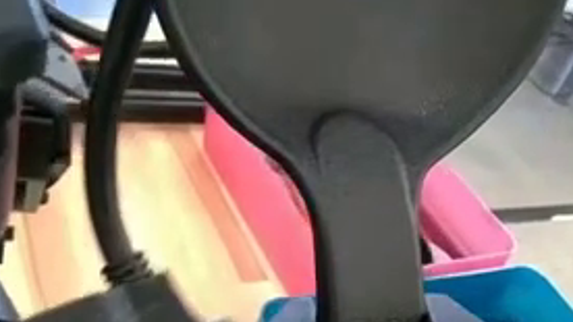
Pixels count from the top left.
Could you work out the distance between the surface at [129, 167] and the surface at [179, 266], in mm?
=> About 118 millimetres.
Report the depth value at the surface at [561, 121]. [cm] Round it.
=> About 310 centimetres.
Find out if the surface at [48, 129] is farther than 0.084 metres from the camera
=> Yes.
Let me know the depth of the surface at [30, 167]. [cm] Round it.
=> About 20 centimetres.
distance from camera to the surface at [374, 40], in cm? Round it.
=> About 11 centimetres.
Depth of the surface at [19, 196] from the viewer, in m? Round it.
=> About 0.21 metres.
